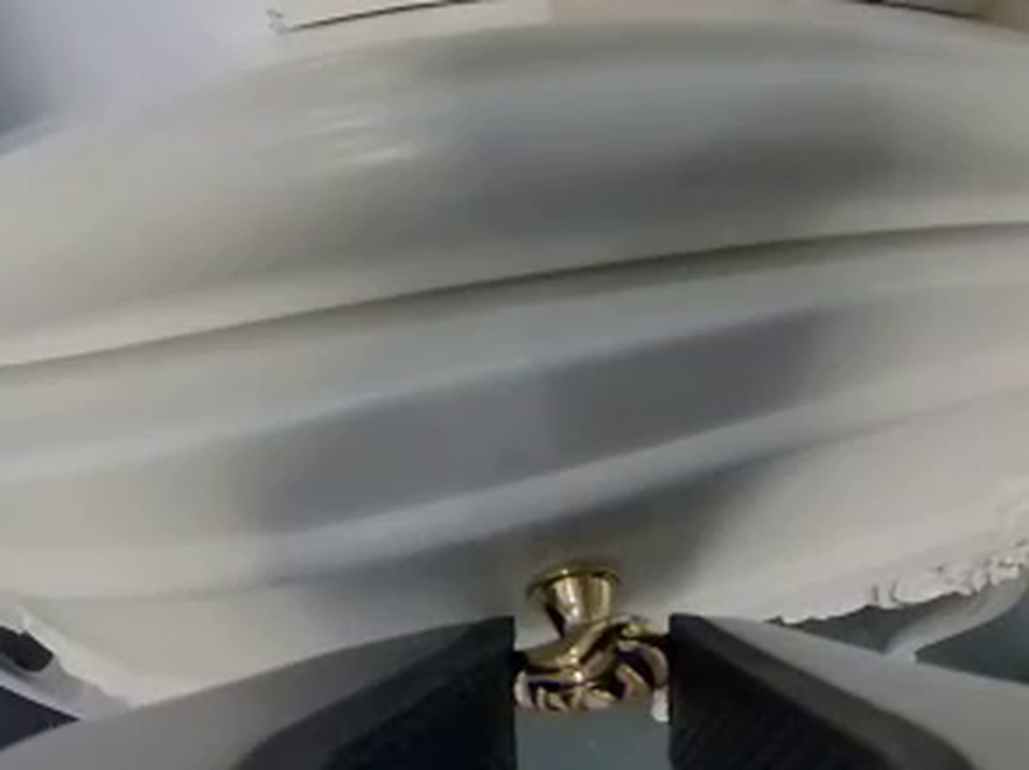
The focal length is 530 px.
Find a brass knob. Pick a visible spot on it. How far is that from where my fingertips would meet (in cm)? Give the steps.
Where the fingertips would meet: at (622, 605), depth ≈ 11.0 cm
Brass knob: at (579, 642), depth ≈ 8.5 cm
Forward = object depth − fingertip depth = 8.5 − 11.0 = -2.5 cm
Right of the fingertips ≈ -0.9 cm
Down from the fingertips ≈ -0.5 cm
Total distance = √(forward² + right² + down²) = √((-2.5)² + (-0.9)² + (-0.5)²) = 2.7 cm
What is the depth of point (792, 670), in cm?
6.3
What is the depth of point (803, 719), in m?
0.05
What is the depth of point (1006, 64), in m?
0.07
